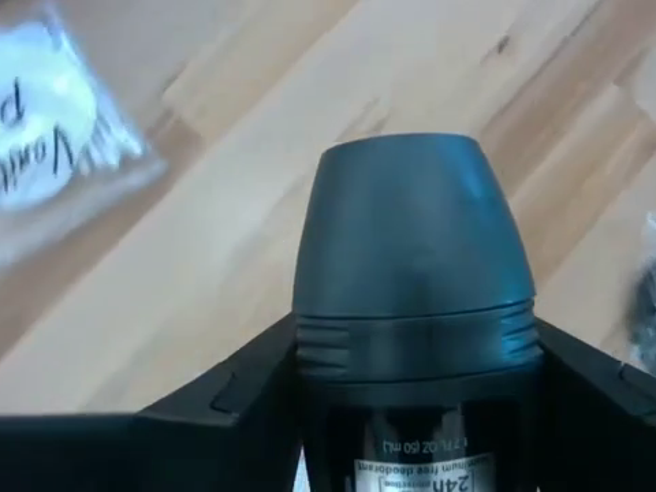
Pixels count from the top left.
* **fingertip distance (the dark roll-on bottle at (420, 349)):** 3.7 centimetres
